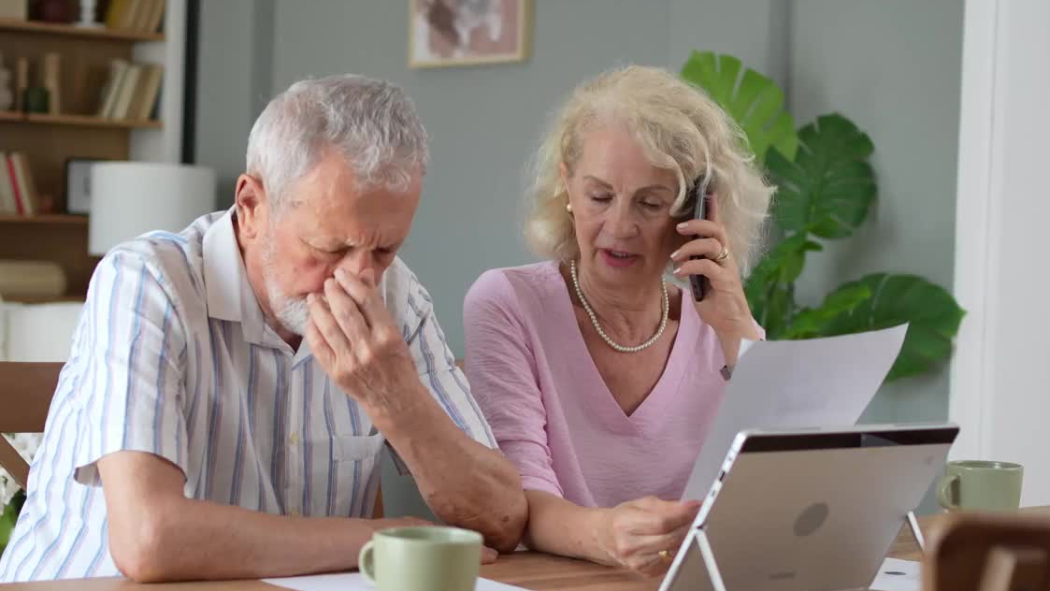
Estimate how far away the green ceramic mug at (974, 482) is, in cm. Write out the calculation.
Edge pixels: (937, 484), (1022, 487)
Physical size ≈ 10.1 cm
Size in the image = √((1022 - 937)² + (487 - 484)²) = 85 px
Focal length ≈ 1430 px
Distance from the camera = focal length · physical size / size in the image = 1430 · 10.1 / 85 = 169.9 cm
